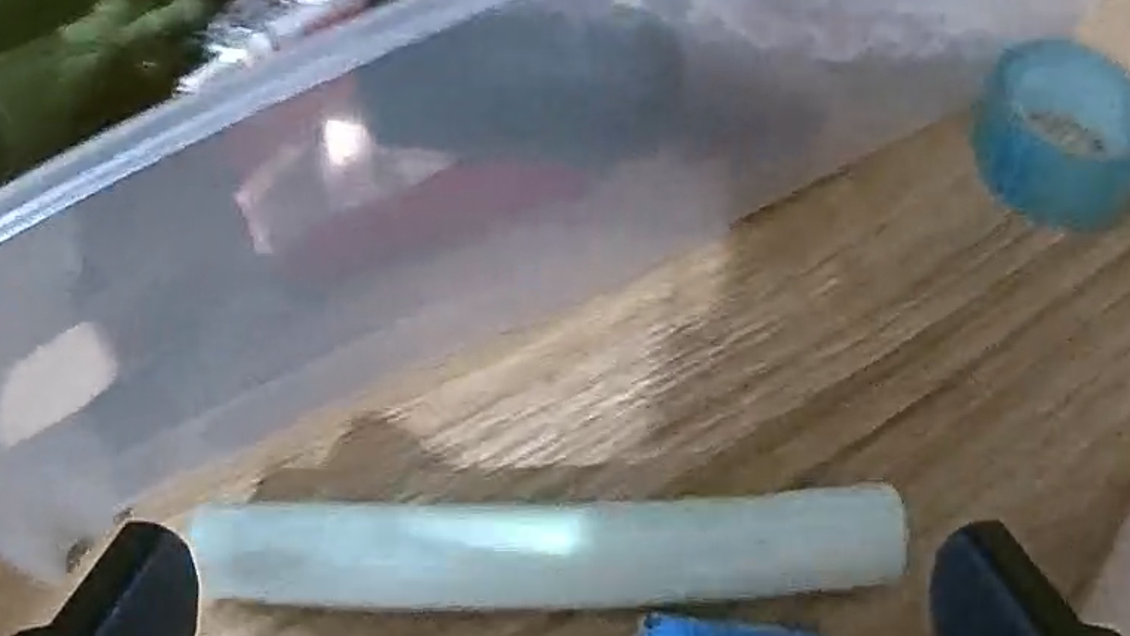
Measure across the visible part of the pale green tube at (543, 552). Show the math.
Actual size ≈ 1.6 cm
Endpoints: (542, 503), (546, 611)
Apparent size = sqrt((546 - 542)^2 + (611 - 503)^2) = 108 px
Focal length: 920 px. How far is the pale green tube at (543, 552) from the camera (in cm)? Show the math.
Distance = focal length * actual size / apparent size = 920 * 1.6 / 108 = 13.6 cm
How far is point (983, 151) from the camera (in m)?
0.175
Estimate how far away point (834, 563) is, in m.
0.122
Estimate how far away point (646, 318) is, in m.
0.164
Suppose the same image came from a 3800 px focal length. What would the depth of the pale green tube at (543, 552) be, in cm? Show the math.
Distance = focal length * actual size / apparent size = 3800 * 1.6 / 108 = 56.3 cm
